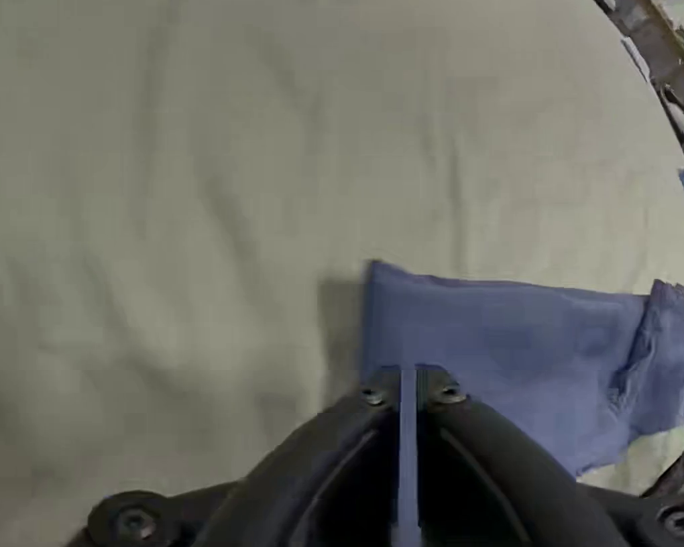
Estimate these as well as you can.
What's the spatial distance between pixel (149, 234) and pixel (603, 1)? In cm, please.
476 cm
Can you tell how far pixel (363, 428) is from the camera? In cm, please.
8 cm
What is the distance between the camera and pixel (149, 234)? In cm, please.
14 cm
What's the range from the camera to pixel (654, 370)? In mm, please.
261 mm
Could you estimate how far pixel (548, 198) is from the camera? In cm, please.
27 cm
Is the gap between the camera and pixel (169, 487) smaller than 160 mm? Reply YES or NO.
YES
